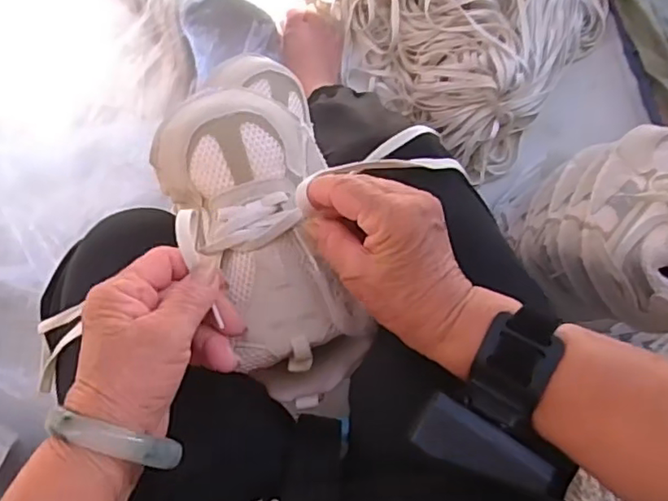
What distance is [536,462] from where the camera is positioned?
0.965ft

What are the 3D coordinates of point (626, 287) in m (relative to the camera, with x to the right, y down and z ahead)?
(0.242, 0.031, 0.490)

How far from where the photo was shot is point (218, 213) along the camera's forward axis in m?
0.373

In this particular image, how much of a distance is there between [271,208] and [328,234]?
0.050 metres

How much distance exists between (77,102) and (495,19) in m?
0.567

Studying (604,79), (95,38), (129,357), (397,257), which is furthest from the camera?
(604,79)

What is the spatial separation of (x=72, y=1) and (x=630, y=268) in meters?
0.709

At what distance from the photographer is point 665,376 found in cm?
27.2

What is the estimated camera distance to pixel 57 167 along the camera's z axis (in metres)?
0.670

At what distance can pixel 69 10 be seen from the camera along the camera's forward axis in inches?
29.34

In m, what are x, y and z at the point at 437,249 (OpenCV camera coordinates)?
(0.056, -0.001, 0.321)

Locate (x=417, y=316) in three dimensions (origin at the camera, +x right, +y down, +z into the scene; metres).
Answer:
(0.045, 0.036, 0.316)

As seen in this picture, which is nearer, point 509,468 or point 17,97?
point 509,468

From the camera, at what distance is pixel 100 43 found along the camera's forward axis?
2.501 ft

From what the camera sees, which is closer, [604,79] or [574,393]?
[574,393]

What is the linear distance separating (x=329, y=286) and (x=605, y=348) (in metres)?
0.159

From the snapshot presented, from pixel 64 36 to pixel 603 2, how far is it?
2.468ft

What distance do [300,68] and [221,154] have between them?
44.2 centimetres

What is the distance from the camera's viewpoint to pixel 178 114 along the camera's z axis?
1.218 feet

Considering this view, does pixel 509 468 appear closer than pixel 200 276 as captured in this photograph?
Yes

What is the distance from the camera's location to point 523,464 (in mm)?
292

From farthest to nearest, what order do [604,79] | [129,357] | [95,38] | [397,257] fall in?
[604,79], [95,38], [397,257], [129,357]

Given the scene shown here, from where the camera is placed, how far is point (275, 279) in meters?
0.374
